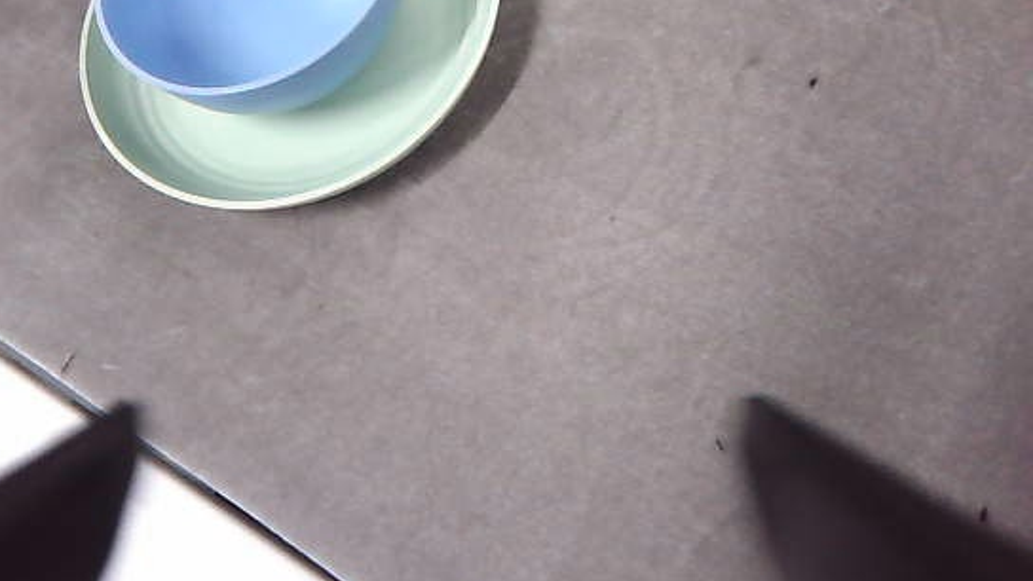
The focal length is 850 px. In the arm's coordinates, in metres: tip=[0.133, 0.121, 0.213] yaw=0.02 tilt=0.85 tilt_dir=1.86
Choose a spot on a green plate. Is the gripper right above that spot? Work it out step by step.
Green plate: pixel (207, 156)
Where the gripper would land: (600, 544)
Error right in the image: about -0.164 m
Error up in the image: about 0.165 m
Image right, in the arm's axes = (cos(yaw), sin(yaw)) = (cos(0.02), sin(0.02)) = (1.000, 0.020)
Image up, in the arm's axes = (-sin(yaw), cos(yaw)) = (-0.020, 1.000)
Move = error right * image right + error up * image up = -0.164 * (1.000, 0.020) + 0.165 * (-0.020, 1.000) = (-0.167, 0.162) m
Target = tip + move = (0.133, 0.121) + (-0.167, 0.162) = (-0.034, 0.283) m
Distance to move = sqrt((-0.167)^2 + 0.162^2) = 0.233 m
Lined up (within 0.02 m)? 0.233 >= 0.02, so no
